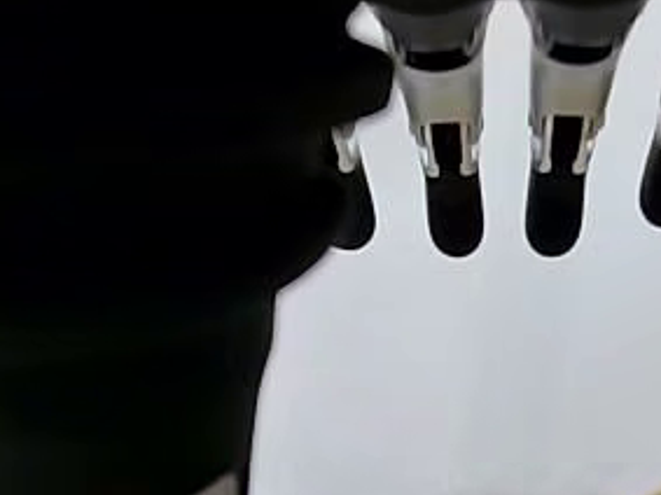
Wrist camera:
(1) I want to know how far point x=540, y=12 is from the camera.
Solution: 11.6cm
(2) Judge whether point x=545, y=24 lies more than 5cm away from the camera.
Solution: Yes
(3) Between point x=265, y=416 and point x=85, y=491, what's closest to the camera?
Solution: Point x=85, y=491
